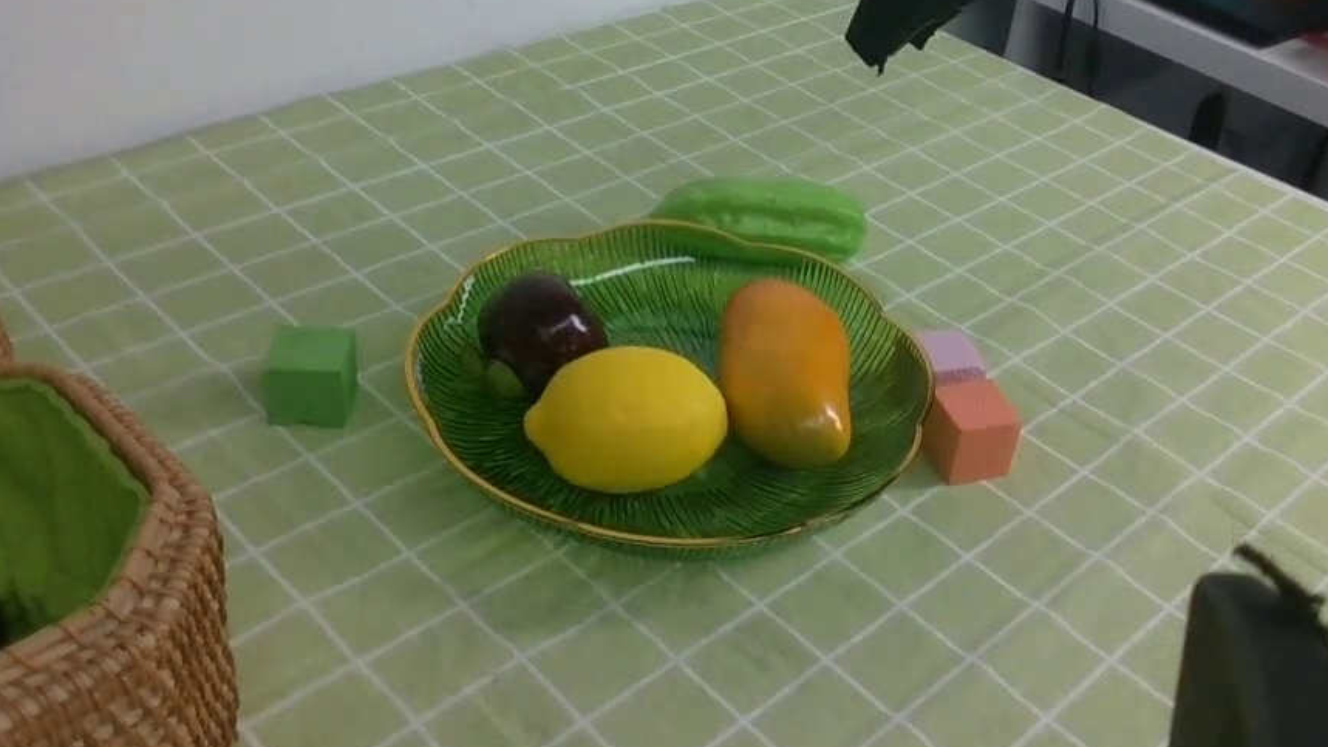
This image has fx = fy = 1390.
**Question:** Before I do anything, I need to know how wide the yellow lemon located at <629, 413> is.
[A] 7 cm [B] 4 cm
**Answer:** [A] 7 cm

